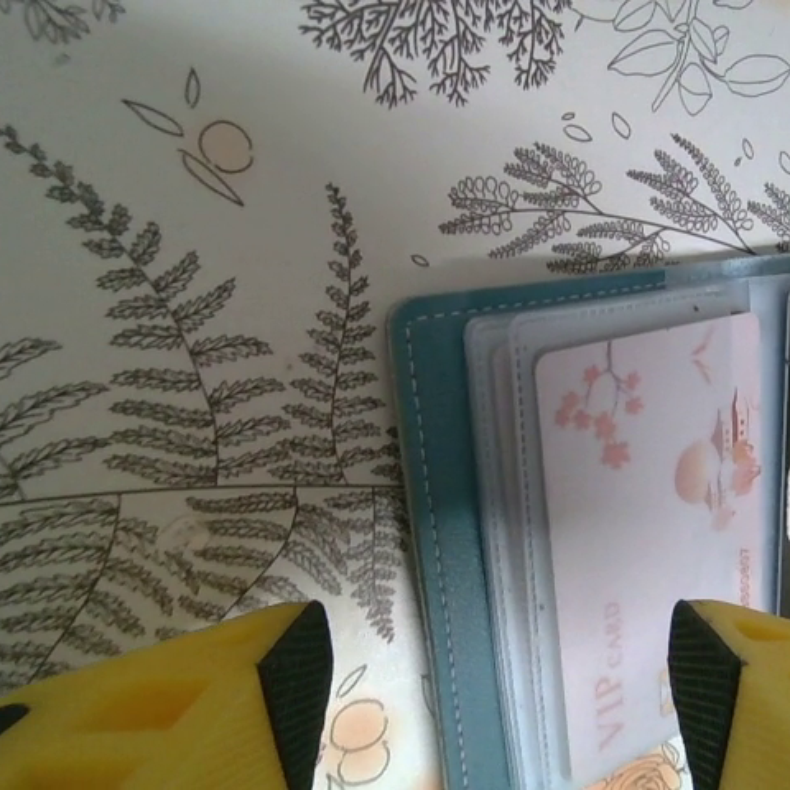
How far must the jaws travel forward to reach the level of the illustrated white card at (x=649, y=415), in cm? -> The illustrated white card at (x=649, y=415): 3.5 cm.
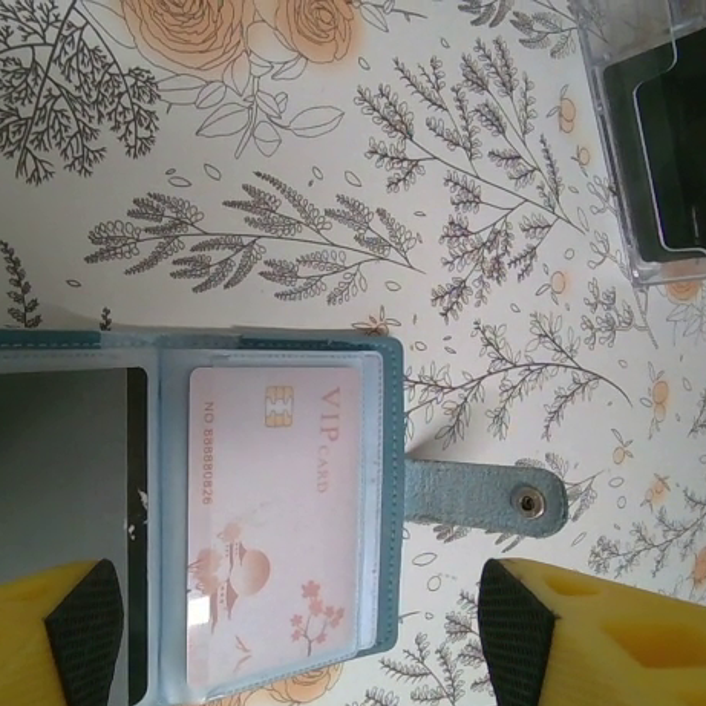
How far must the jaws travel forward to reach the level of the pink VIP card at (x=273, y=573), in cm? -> The pink VIP card at (x=273, y=573): 5.6 cm.
